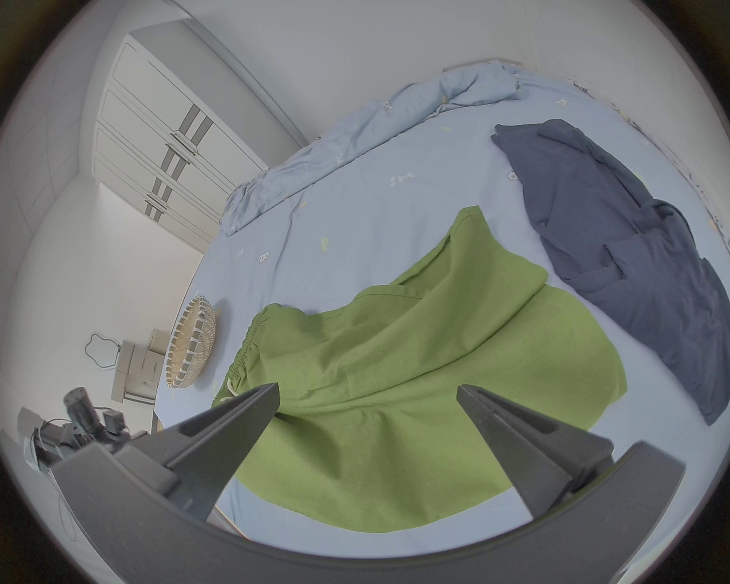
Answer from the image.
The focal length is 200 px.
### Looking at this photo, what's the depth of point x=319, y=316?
Approximately 0.289 meters.

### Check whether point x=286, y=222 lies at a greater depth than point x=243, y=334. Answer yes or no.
Yes.

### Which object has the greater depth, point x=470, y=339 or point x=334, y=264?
Point x=334, y=264.

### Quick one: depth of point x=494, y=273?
Approximately 0.180 meters.

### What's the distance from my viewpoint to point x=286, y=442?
Approximately 0.186 meters.

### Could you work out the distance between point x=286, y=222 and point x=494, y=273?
Approximately 0.525 meters.

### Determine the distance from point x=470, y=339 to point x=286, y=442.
Approximately 0.230 meters.

